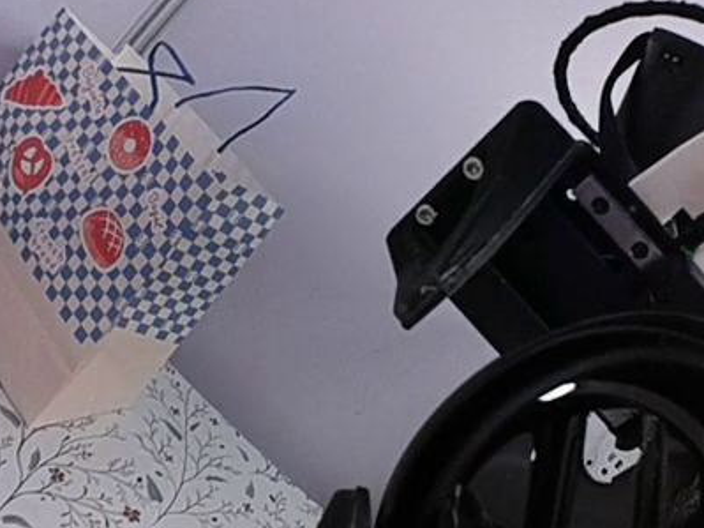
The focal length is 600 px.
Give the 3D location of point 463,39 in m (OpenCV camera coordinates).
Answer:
(0.141, -0.286, 0.722)

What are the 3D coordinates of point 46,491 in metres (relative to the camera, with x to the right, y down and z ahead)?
(-0.250, 0.189, 0.428)

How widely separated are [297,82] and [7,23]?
0.378 m

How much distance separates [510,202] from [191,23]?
76.6 centimetres

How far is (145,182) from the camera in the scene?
18.18 inches

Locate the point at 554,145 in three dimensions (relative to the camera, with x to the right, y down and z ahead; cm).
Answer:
(5.7, -3.3, 16.0)

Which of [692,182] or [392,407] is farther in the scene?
[392,407]

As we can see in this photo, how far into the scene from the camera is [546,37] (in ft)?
2.310

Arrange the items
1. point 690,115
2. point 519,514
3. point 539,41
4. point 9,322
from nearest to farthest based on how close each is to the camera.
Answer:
point 519,514 < point 690,115 < point 9,322 < point 539,41

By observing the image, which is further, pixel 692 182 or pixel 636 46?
pixel 636 46

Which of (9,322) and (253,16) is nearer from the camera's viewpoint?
(9,322)

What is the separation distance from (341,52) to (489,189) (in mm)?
657

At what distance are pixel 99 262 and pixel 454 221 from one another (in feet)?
1.200

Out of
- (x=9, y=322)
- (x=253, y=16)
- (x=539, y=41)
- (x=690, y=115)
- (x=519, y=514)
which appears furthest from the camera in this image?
(x=253, y=16)

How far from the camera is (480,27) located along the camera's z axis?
71.8 cm

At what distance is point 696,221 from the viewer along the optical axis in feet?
0.583

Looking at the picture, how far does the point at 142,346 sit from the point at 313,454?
34.4cm

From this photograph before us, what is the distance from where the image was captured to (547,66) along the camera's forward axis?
2.315 ft

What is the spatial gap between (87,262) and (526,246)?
383 mm

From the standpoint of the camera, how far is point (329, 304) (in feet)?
2.518

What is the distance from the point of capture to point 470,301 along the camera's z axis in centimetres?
19.7

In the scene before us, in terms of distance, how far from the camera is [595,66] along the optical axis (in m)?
0.697

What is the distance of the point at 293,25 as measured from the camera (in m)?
0.762
